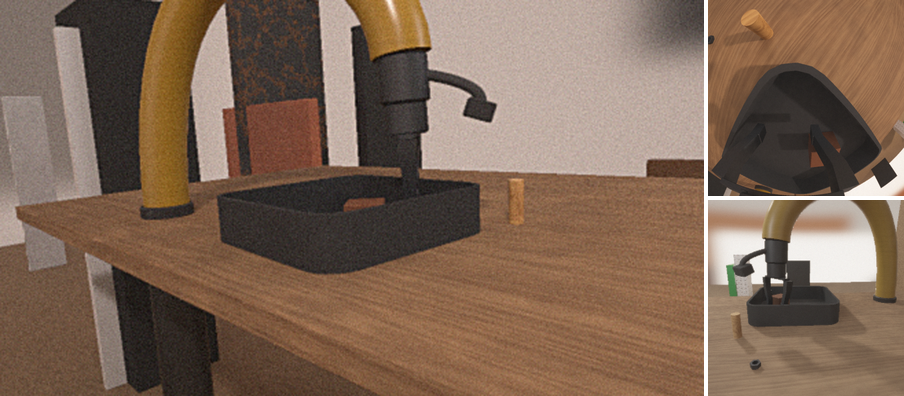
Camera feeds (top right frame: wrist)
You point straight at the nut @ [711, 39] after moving 15 cm left and 15 cm up.
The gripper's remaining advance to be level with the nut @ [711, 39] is 3 cm.
